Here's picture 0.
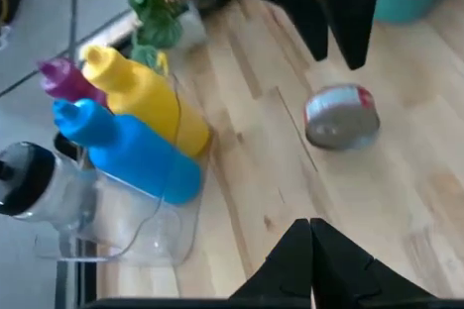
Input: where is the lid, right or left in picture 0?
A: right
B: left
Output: B
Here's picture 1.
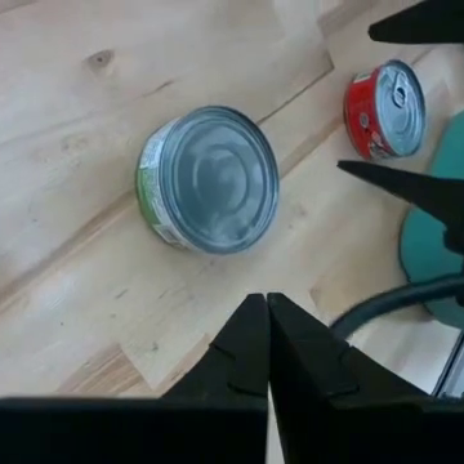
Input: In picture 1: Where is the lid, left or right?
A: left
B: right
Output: B
